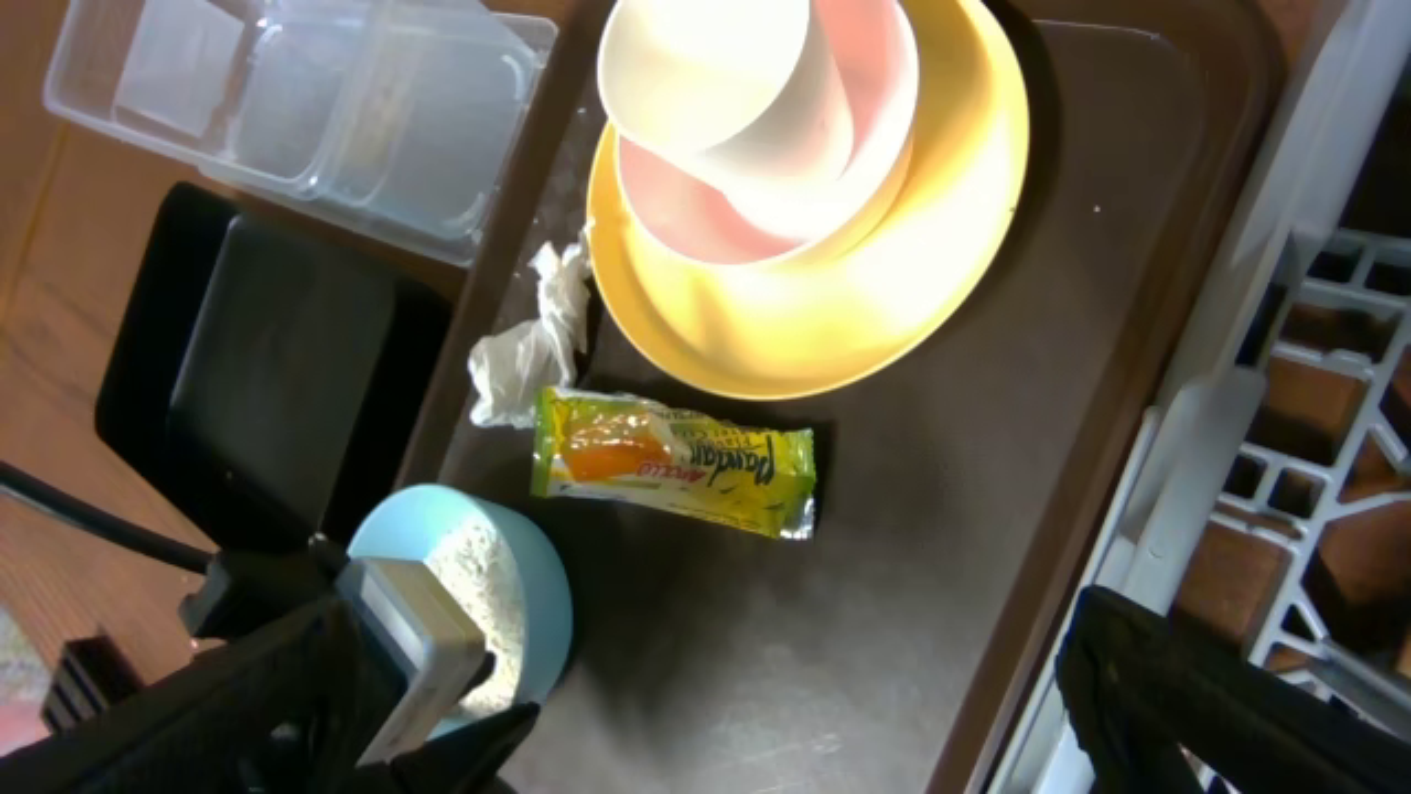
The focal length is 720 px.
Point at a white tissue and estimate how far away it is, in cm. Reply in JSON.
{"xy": [530, 331], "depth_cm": 33.1}
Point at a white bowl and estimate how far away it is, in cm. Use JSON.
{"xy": [841, 144], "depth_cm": 24.5}
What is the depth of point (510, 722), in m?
0.266
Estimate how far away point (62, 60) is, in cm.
44.1
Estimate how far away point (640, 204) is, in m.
0.276
